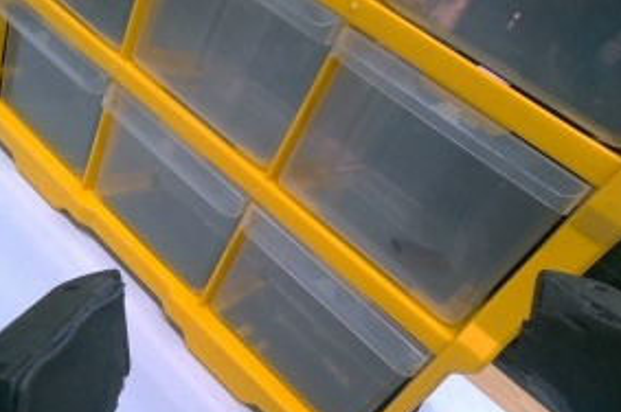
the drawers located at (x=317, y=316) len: 111 millimeters
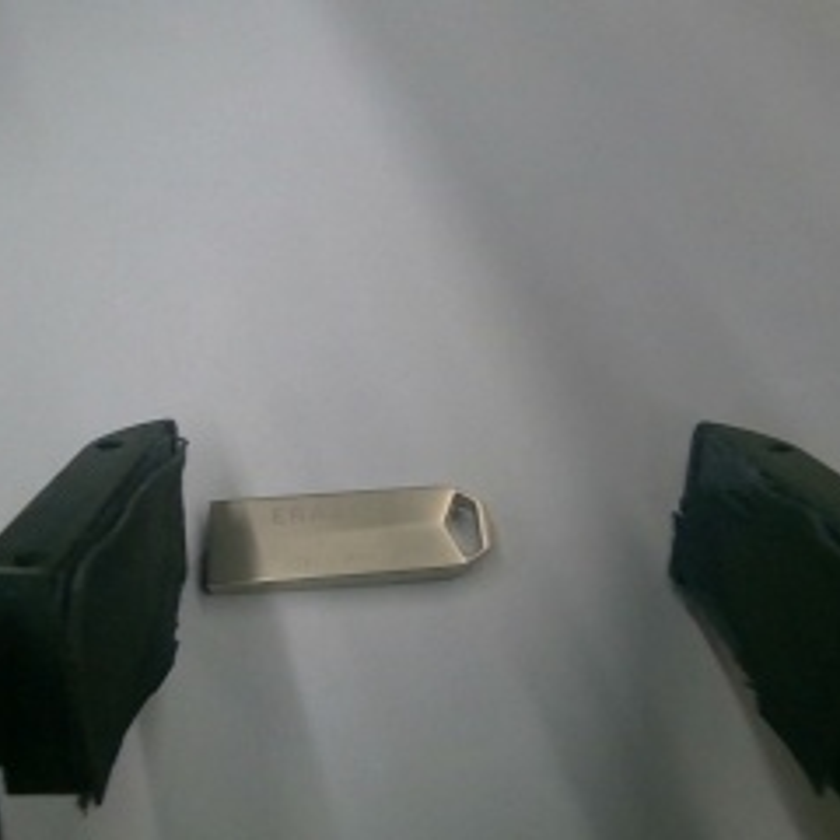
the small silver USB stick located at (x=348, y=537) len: 40 millimeters
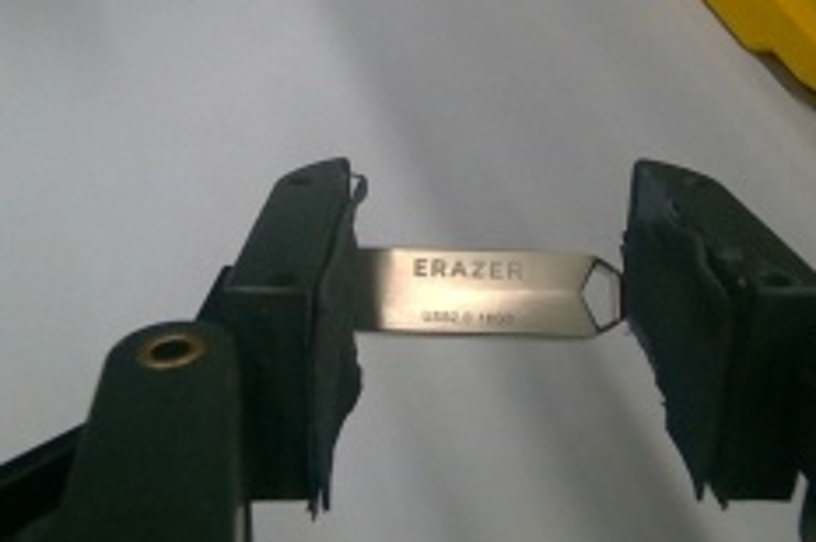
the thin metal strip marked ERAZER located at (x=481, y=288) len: 30 millimeters
